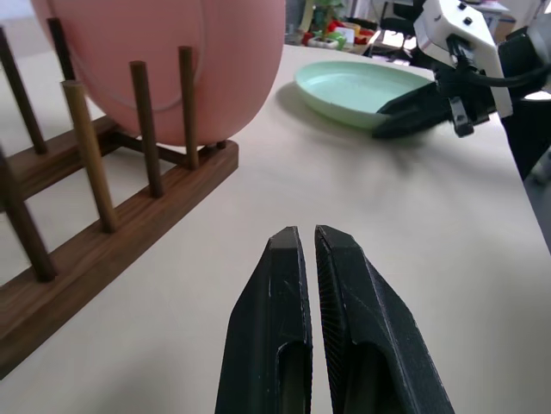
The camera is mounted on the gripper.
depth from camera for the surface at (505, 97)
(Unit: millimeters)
Roughly 262 mm.
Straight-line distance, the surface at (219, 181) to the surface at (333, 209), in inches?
Roughly 3.3 in.
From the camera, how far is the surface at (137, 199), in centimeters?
Roughly 19.9 cm.
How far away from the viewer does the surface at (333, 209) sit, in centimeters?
Roughly 23.3 cm.
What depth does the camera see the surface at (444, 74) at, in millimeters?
Roughly 276 mm.
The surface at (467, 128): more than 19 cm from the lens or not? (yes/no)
Yes.
